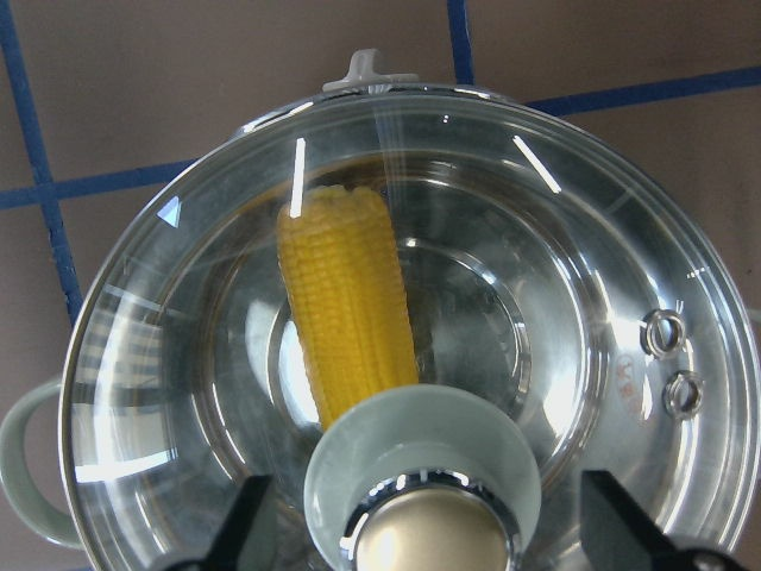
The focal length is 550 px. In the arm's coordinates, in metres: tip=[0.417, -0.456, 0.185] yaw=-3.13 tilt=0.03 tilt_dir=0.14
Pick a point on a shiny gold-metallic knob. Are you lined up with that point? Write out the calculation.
Shiny gold-metallic knob: pixel (428, 543)
Where the gripper would land: (424, 488)
Gap right in the picture ≈ 0.001 m
Gap up in the picture ≈ -0.008 m
Picture right, in the arm's axes = (cos(yaw), sin(yaw)) = (cos(-3.13), sin(-3.13)) = (-1.000, -0.012)
Picture up, in the arm's axes = (-sin(yaw), cos(yaw)) = (0.012, -1.000)
Move = gap right × picture right + gap up × picture up = 0.001 × (-1.000, -0.012) + (-0.008) × (0.012, -1.000) = (-0.001, 0.008) m
Target = tip + move = (0.417, -0.456) + (-0.001, 0.008) = (0.416, -0.448) m
Distance to move = √((-0.001)² + 0.008²) = 0.008 m
Lined up (within 0.02 m)? 0.008 < 0.02, so yes
